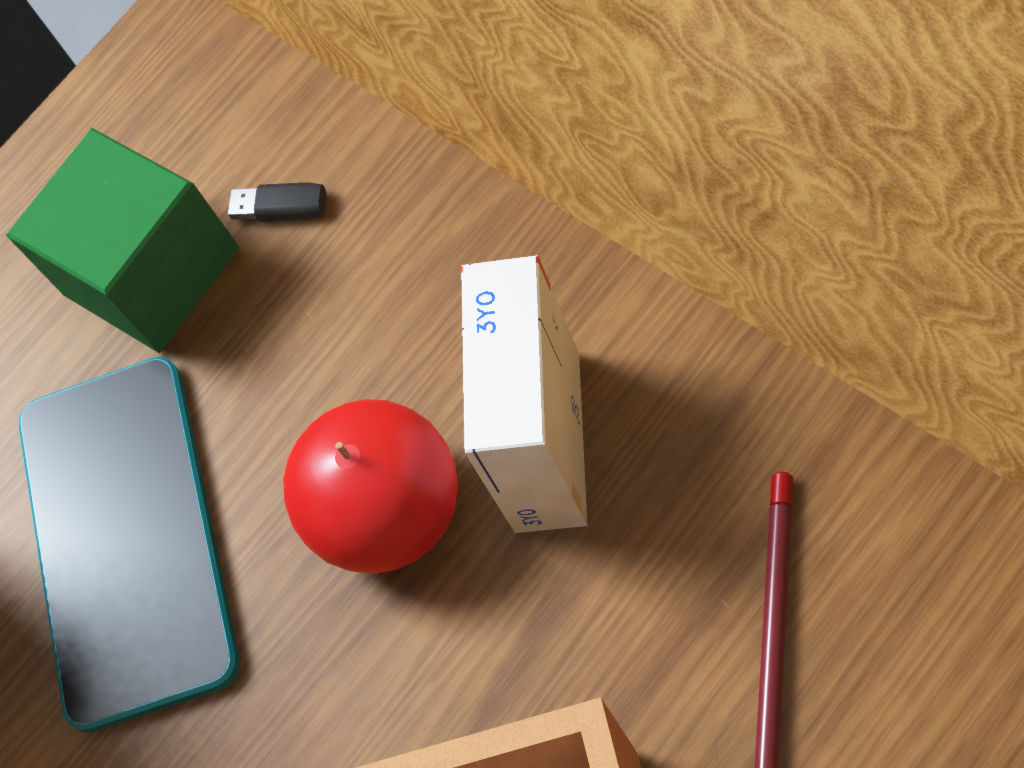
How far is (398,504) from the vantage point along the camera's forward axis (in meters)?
0.615

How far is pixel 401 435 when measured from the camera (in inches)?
24.51

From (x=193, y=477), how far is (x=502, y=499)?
13.4 centimetres

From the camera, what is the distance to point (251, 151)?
75.2 centimetres

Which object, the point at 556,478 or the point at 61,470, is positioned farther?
the point at 61,470

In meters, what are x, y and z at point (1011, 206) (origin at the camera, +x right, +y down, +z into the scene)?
(0.129, -0.046, 0.460)

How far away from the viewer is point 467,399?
591 mm

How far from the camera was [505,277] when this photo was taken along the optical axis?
23.91 inches

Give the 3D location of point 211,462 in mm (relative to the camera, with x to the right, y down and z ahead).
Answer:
(-117, 31, 695)

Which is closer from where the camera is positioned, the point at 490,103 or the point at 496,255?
the point at 490,103

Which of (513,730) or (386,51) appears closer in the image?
(513,730)

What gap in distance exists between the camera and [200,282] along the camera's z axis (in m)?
0.719

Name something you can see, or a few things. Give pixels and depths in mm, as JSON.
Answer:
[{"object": "phone", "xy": [126, 547], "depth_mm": 678}, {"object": "USB stick", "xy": [278, 202], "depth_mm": 727}]

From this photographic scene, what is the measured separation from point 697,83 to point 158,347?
28.3cm

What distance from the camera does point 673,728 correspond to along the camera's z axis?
613mm

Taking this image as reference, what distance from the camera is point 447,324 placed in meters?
0.698

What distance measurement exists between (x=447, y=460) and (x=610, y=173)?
118mm

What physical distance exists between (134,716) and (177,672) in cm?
2.3
